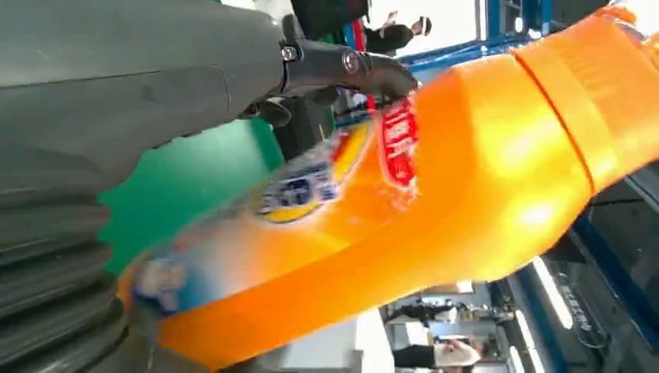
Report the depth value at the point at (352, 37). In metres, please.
Approx. 2.16 m
